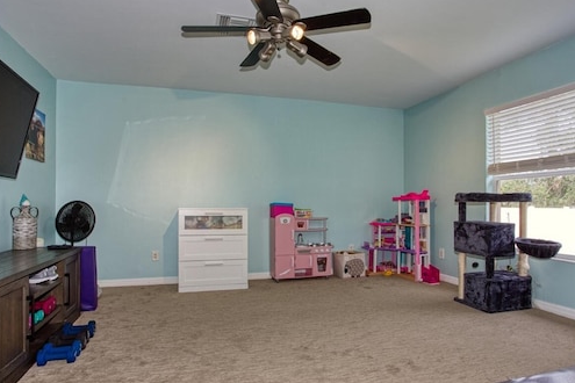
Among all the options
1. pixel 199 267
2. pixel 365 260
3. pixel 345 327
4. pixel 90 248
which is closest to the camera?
pixel 345 327

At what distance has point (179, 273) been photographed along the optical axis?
13.2 feet

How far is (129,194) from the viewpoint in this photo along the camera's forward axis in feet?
14.6

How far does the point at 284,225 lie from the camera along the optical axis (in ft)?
14.8

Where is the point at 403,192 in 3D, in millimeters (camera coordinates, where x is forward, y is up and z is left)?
(5391, -14, -1838)

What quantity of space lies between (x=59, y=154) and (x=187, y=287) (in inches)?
86.3

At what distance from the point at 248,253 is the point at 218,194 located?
2.88ft

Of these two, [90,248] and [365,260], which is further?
[365,260]

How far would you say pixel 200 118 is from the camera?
15.4 feet

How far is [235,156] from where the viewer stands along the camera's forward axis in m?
4.77

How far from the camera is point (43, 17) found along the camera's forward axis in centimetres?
294

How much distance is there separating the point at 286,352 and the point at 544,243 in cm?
245

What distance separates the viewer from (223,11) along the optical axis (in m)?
2.78

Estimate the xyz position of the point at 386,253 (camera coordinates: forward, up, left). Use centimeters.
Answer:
(523, -96, -152)

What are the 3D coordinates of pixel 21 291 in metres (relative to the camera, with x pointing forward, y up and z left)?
(2.11, -0.59, 1.54)

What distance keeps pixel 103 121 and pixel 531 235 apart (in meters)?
5.02

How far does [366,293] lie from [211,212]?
2025mm

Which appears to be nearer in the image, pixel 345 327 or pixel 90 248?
pixel 345 327

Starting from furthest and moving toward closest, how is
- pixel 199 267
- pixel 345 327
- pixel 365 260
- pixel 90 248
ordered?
pixel 365 260 → pixel 199 267 → pixel 90 248 → pixel 345 327

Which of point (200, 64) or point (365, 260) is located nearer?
point (200, 64)

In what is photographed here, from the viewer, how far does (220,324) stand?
294 centimetres

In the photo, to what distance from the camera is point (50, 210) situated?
412cm

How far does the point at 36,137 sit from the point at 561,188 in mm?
5209
